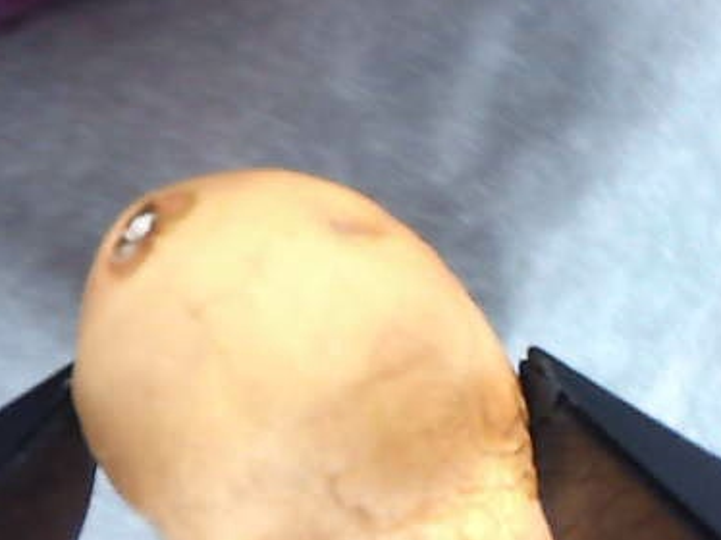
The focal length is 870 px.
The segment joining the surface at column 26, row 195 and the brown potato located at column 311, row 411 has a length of 2.8 in.
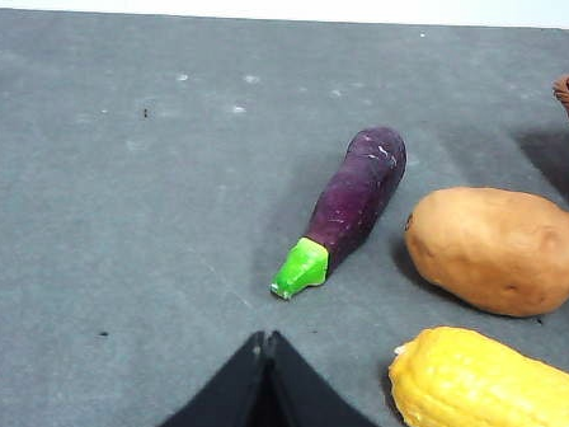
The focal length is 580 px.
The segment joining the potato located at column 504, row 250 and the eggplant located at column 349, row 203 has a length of 3.4 in.
